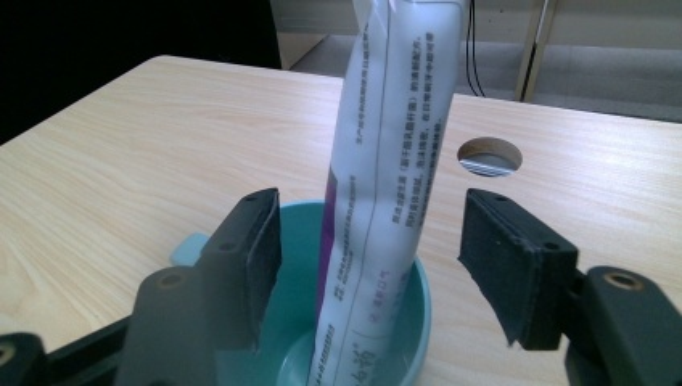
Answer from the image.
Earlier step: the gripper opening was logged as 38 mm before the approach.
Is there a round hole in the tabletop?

Yes, there is.

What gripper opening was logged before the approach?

38 mm

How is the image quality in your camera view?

A bit soft and grainy, but clear enough.

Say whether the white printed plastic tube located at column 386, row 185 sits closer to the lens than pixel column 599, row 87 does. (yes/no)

yes

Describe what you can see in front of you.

A teal cup stands on a light wood-grain table, with a white printed tube-shaped package upright inside it. Two dark gripper fingers are open on either side of the package. Behind it there is a round hole in the tabletop, and some dark cables hang in the background.

